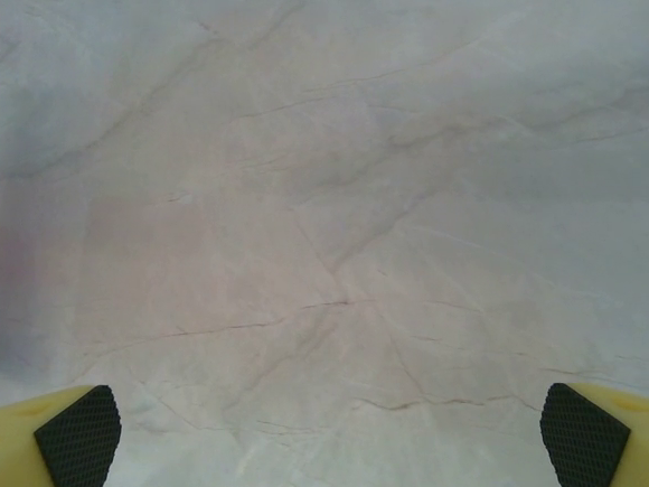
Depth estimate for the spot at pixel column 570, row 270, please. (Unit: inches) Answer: 7.2 in
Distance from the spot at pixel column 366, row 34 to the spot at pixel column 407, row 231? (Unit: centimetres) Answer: 11.2 cm
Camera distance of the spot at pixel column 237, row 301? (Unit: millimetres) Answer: 238 mm
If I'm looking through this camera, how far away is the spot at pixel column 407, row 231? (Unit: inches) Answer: 8.3 in
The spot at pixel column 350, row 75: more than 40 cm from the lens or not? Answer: No
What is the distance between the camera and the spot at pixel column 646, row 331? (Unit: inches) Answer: 6.6 in
